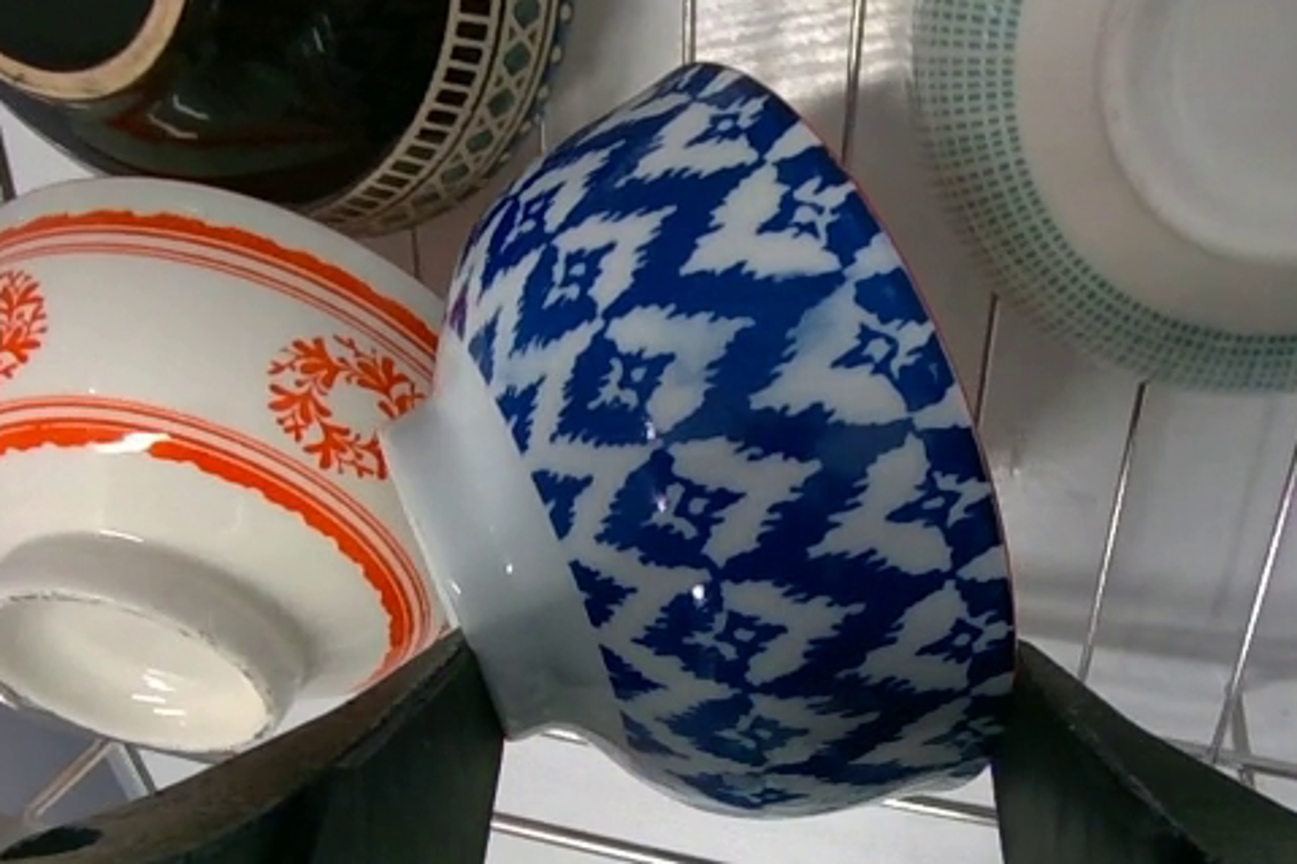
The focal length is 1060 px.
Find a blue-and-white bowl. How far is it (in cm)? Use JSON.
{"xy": [724, 459], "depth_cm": 11.3}
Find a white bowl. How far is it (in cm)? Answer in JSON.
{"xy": [182, 472], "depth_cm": 16.3}
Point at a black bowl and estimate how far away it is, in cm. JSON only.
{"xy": [261, 14], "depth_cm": 15.3}
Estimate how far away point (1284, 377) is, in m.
0.158
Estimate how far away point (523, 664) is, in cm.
13.0
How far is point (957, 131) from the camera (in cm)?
15.3
